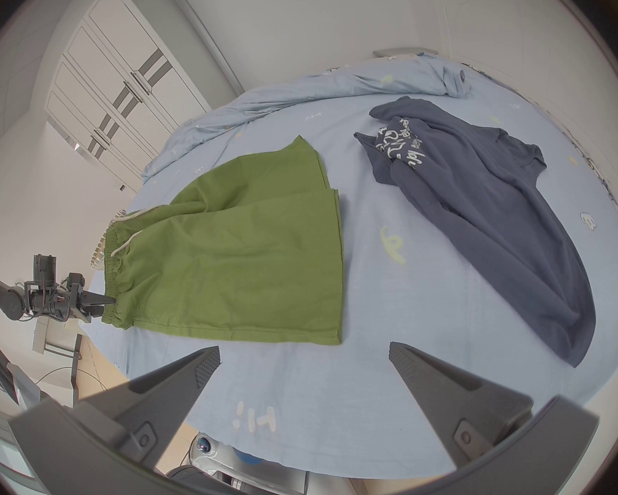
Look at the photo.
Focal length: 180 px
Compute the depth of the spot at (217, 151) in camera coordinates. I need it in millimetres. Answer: 577 mm
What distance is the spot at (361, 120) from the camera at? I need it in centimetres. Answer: 36.1 cm
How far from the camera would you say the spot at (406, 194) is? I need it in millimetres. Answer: 203 mm
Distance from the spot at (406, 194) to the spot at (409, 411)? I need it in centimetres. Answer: 22.3 cm
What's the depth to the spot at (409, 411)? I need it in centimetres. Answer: 11.1 cm
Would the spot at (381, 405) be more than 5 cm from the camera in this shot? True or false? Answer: true
